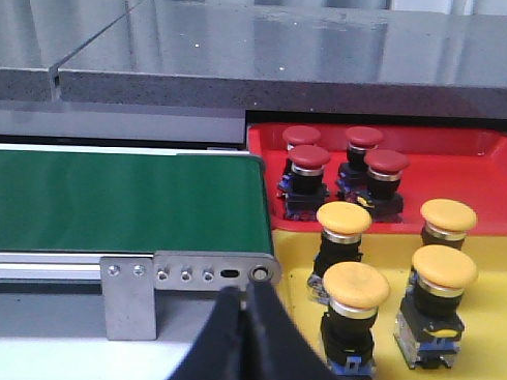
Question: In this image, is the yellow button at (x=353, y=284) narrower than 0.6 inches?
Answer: no

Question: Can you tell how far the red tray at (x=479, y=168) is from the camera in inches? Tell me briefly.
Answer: The camera is 24.2 inches from the red tray at (x=479, y=168).

